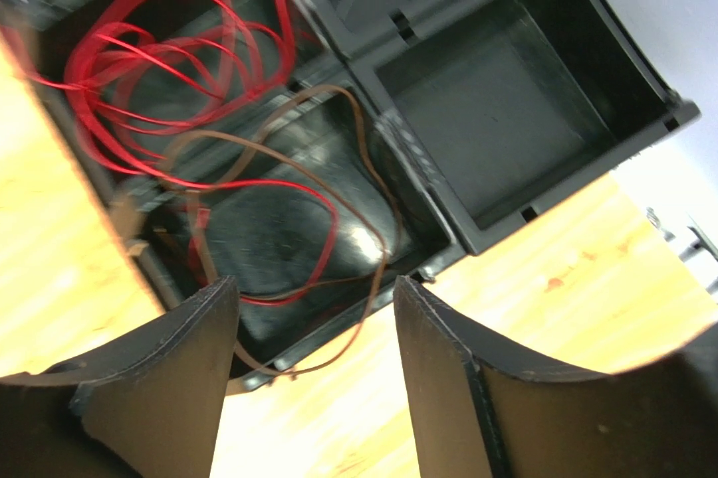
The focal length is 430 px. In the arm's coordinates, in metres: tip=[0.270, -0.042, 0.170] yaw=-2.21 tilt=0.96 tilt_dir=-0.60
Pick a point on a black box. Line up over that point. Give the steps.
Black box: pixel (496, 99)
Going straight down, the gripper lands at: (328, 278)
Gap right in the image ≈ 0.119 m
Gap up in the image ≈ 0.125 m
Image right, in the arm's axes = (cos(yaw), sin(yaw)) = (cos(-2.21), sin(-2.21)) = (-0.597, -0.803)
Image up, in the arm's axes = (-sin(yaw), cos(yaw)) = (0.803, -0.597)
Move = gap right * image right + gap up * image up = 0.119 * (-0.597, -0.803) + 0.125 * (0.803, -0.597) = (0.029, -0.170) m
Target = tip + move = (0.270, -0.042) + (0.029, -0.170) = (0.299, -0.212) m
Length of the move = sqrt(0.029^2 + (-0.170)^2) = 0.172 m
Lined up already (within 0.02 m)? 0.172 >= 0.02, so no
